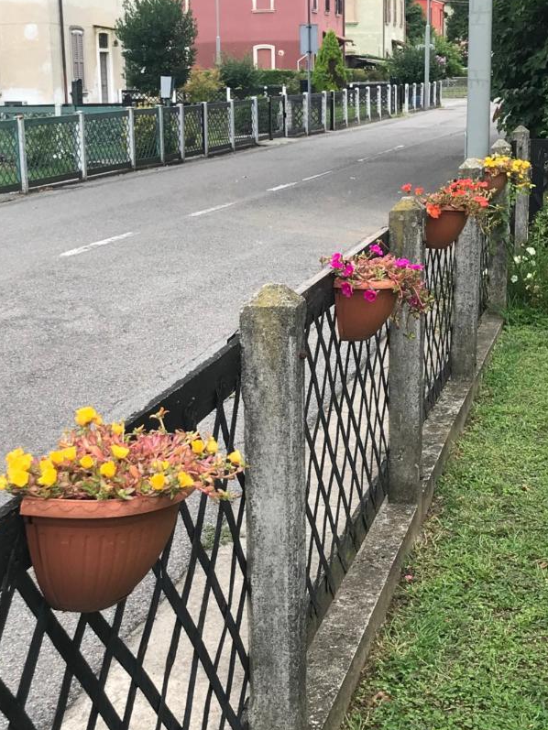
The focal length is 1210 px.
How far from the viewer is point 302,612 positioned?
288 centimetres

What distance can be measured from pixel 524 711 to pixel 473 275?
392 cm

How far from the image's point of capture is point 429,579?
431cm

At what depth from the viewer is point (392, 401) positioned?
4804mm

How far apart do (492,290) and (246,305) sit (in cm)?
646

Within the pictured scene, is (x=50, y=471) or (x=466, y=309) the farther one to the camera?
(x=466, y=309)

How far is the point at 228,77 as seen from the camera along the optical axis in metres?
49.0

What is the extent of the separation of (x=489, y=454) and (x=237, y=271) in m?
6.55

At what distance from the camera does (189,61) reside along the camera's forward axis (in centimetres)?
4058

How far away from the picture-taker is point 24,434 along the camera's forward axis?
6755 millimetres

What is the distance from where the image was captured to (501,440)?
601 centimetres

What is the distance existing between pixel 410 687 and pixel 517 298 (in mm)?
6013

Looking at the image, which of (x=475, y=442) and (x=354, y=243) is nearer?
(x=475, y=442)

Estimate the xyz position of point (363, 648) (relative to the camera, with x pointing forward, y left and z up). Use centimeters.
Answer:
(361, -27, -85)

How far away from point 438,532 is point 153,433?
9.46ft

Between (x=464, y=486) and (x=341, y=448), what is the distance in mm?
910

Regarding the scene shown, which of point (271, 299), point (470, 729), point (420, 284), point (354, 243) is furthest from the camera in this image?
point (354, 243)

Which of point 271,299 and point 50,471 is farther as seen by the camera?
point 271,299

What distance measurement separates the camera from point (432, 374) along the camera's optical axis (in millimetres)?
6062

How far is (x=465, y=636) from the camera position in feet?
12.6

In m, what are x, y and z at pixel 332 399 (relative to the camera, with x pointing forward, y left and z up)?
(4.14, -0.20, -0.12)

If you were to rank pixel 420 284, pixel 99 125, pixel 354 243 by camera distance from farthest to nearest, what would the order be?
1. pixel 99 125
2. pixel 354 243
3. pixel 420 284

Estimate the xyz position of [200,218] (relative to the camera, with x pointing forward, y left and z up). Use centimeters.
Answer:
(1639, 100, 198)
